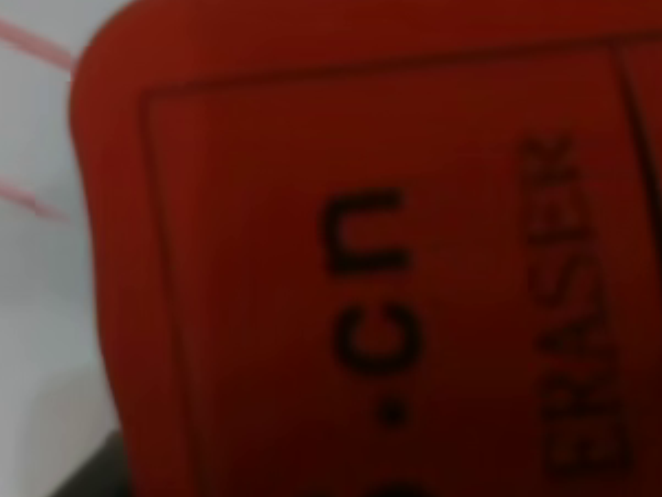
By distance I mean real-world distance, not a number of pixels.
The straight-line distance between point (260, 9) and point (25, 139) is 7 cm.
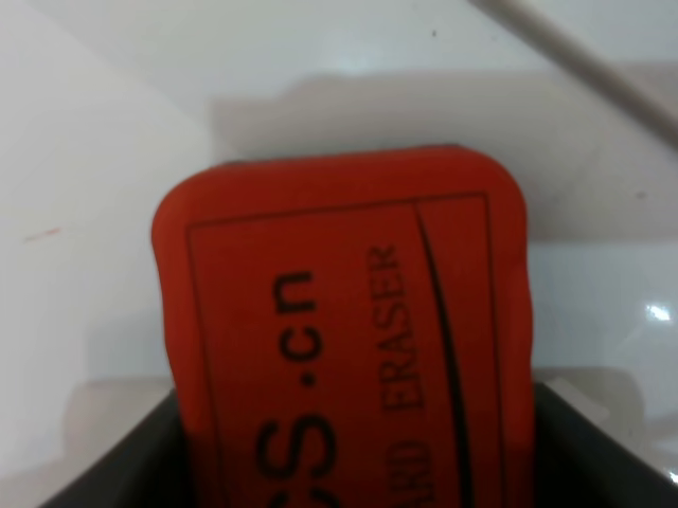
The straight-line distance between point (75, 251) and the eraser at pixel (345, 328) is 5 cm.
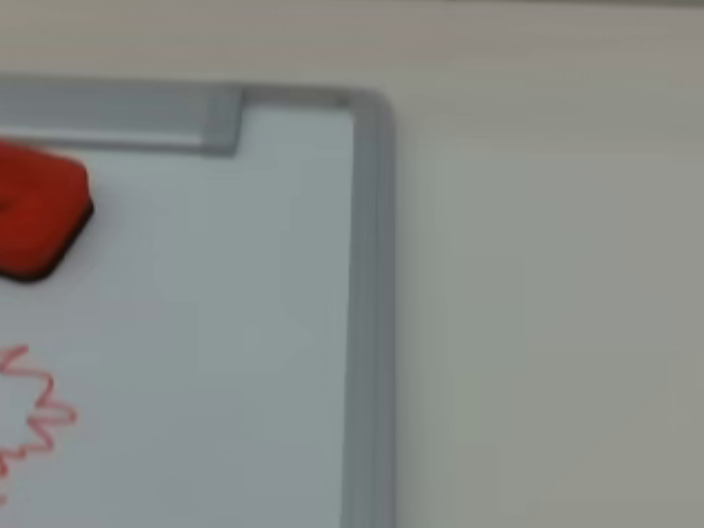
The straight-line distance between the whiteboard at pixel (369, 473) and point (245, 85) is 22 cm.
